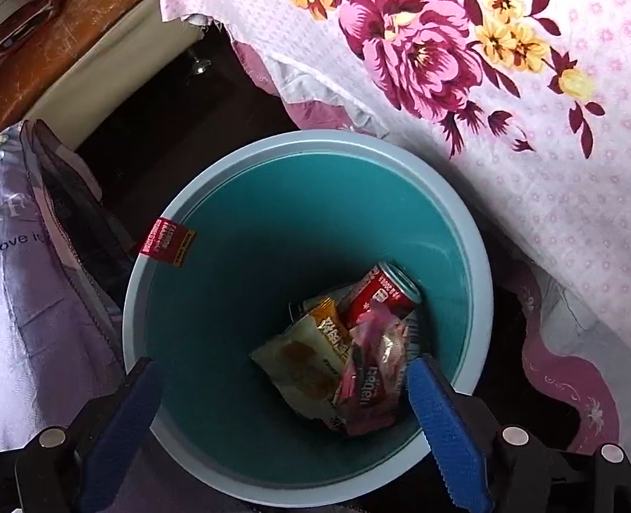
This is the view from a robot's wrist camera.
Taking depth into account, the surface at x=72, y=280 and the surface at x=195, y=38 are 93.7 centimetres apart.
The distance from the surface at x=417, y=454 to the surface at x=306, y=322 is 19.3 centimetres.
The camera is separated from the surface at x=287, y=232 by 32.1 centimetres.
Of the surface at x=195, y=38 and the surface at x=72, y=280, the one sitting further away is the surface at x=195, y=38.
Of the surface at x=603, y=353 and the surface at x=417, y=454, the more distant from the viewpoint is the surface at x=603, y=353.
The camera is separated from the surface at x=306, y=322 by 33.8 centimetres.
